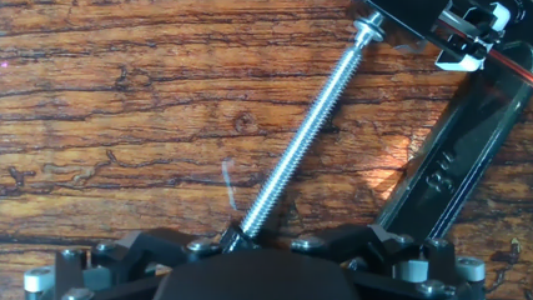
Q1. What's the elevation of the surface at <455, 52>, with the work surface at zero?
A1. It's 7.2 cm up.

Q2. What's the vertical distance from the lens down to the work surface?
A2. The camera is at 41.0 cm.

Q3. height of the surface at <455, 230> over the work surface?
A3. It's 0.0 cm up.

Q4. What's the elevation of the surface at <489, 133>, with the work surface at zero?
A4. Its height is 1.6 cm.

